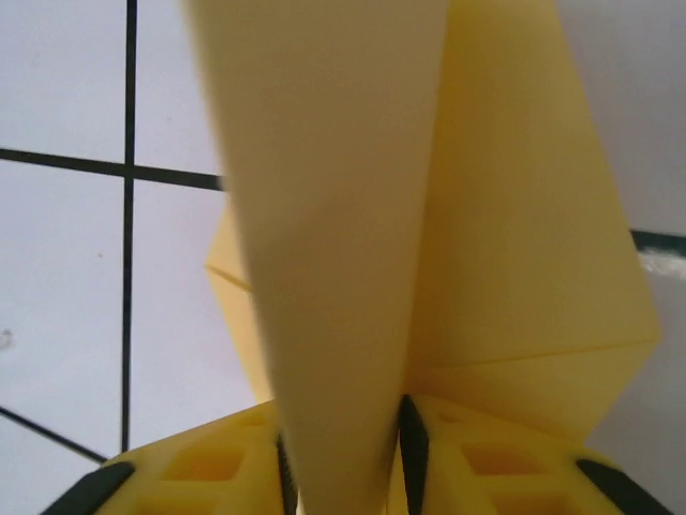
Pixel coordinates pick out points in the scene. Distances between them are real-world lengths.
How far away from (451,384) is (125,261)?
0.332ft

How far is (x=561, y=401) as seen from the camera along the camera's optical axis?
8.5cm

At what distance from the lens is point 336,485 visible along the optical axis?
7.6 cm

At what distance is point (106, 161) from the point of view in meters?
0.127

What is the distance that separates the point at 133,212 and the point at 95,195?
0.054ft

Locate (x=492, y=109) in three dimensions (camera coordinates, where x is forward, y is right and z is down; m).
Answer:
(0.082, 0.029, -0.030)

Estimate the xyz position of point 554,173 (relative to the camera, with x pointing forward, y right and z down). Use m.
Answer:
(0.080, 0.040, -0.017)

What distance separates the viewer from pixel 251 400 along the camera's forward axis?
0.117 meters

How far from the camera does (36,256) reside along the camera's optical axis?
0.146 m

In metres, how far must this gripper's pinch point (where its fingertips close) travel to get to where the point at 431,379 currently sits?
0.020

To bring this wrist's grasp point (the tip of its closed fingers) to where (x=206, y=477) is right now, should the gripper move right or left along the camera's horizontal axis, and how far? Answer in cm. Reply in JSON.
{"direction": "left", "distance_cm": 2.5}

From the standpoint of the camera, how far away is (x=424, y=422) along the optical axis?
0.075 meters

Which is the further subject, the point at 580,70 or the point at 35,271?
the point at 35,271

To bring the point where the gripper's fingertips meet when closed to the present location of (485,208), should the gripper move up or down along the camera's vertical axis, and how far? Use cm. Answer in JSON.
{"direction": "up", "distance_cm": 4.5}

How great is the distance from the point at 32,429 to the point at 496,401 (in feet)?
0.561

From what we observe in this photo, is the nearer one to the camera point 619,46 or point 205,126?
point 619,46

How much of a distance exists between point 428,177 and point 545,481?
57mm

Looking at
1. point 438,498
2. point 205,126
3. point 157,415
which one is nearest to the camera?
point 438,498

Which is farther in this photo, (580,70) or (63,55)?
(63,55)

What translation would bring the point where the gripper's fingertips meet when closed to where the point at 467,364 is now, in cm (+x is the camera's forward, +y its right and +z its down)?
(-0.2, 2.5, -1.2)

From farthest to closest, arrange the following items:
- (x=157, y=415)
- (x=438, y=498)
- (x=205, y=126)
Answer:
1. (x=157, y=415)
2. (x=205, y=126)
3. (x=438, y=498)

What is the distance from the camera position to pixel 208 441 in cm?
7.0

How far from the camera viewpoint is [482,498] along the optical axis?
0.054 meters

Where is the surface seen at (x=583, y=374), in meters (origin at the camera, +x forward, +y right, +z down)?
(0.083, 0.047, 0.022)

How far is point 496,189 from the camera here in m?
0.085

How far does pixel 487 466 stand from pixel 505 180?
0.053m

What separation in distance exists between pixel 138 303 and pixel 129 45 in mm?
74
